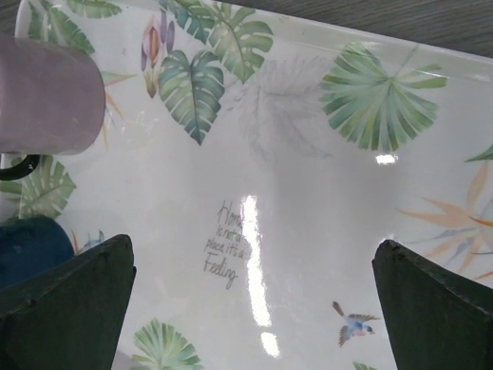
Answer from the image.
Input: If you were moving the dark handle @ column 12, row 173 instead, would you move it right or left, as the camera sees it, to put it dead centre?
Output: right
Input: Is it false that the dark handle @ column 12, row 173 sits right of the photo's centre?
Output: yes
